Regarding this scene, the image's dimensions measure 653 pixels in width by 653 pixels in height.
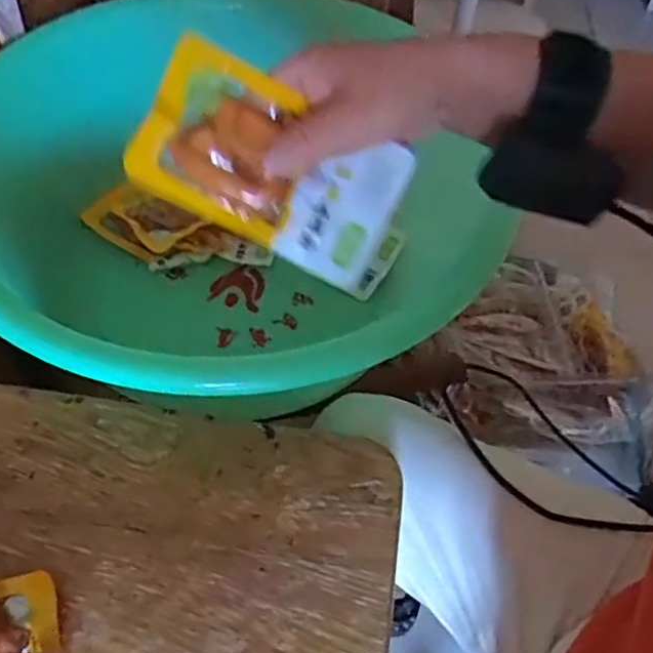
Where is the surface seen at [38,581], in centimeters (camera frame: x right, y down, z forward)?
(-17.6, 15.6, 38.5)

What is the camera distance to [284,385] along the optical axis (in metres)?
0.416

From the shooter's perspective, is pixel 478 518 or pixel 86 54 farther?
pixel 86 54

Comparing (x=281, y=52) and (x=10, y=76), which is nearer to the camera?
(x=10, y=76)

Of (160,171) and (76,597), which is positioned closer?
(160,171)

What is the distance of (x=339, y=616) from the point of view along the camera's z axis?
1.288ft

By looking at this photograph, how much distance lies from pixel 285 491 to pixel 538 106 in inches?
10.77

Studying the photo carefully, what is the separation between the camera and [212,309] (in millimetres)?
686

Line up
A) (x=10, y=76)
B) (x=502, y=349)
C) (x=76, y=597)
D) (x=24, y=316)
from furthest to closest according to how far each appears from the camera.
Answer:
1. (x=502, y=349)
2. (x=10, y=76)
3. (x=24, y=316)
4. (x=76, y=597)

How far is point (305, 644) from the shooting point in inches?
15.09

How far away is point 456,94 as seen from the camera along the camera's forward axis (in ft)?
1.165

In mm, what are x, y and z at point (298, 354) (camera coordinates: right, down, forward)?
(-18, 18, 423)

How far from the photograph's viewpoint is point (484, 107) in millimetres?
362

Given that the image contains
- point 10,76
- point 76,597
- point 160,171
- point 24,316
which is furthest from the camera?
point 10,76

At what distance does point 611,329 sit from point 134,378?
0.740 metres

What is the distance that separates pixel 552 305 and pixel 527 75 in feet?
2.239

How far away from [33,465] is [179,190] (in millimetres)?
227

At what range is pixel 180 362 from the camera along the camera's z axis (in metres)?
0.413

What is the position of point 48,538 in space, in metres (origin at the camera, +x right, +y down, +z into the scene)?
(-0.180, 0.138, 0.411)

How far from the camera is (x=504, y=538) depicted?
46.0 cm

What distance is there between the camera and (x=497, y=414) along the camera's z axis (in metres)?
0.893

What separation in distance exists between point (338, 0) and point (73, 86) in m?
0.273

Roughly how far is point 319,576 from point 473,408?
53.6 cm
